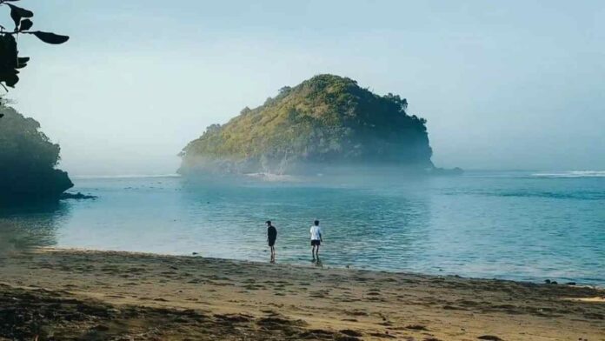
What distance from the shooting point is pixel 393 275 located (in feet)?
66.1

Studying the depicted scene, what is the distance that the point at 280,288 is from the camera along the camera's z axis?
15.8 meters

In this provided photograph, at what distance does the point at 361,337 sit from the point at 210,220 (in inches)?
1735

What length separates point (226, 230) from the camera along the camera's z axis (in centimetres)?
4144

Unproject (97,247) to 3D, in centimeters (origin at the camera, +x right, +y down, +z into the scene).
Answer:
(-1258, 473, 3222)

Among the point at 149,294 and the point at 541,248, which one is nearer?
the point at 149,294

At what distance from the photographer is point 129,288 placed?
45.7 ft

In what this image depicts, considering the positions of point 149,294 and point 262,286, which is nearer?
point 149,294

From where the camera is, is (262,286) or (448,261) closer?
(262,286)

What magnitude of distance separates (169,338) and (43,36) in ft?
14.6

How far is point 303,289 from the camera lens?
51.8 feet

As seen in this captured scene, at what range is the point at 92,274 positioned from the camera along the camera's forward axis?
1698cm

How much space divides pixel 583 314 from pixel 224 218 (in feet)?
138

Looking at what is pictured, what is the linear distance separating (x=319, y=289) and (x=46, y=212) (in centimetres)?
5142

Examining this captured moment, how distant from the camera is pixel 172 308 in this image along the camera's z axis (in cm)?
943

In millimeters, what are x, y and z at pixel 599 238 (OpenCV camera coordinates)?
(20723, 4764, 36594)

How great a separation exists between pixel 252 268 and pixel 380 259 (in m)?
8.81

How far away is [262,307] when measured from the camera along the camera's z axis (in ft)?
37.5

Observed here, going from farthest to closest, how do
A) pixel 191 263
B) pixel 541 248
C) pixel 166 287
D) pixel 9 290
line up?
pixel 541 248 > pixel 191 263 > pixel 166 287 > pixel 9 290

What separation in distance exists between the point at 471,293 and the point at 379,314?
610cm

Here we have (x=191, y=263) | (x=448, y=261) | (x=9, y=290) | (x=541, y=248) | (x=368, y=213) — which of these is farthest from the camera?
(x=368, y=213)

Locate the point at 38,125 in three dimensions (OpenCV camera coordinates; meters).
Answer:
(-38.66, -6.56, 76.81)

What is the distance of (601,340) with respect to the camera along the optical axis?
10.1 m
